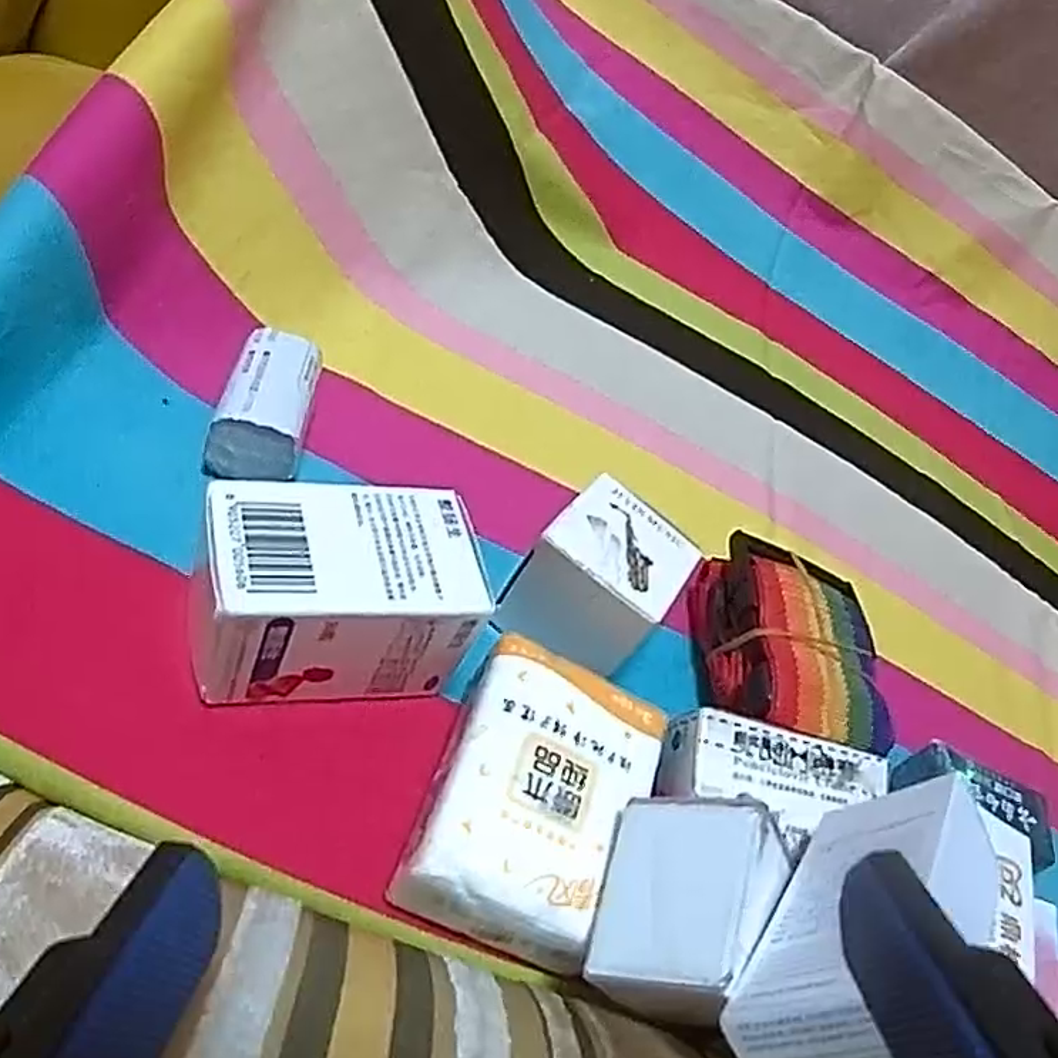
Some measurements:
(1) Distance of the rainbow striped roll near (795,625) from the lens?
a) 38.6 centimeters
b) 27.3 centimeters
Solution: b)
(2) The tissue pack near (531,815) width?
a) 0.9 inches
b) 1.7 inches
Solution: b)
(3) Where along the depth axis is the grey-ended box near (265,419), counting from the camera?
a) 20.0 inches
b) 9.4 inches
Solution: b)
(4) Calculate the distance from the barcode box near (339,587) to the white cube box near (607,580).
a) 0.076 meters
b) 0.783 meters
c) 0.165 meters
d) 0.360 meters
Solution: a)
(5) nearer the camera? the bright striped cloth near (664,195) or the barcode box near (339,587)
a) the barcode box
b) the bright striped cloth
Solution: a)
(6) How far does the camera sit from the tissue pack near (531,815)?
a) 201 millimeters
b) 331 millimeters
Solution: a)
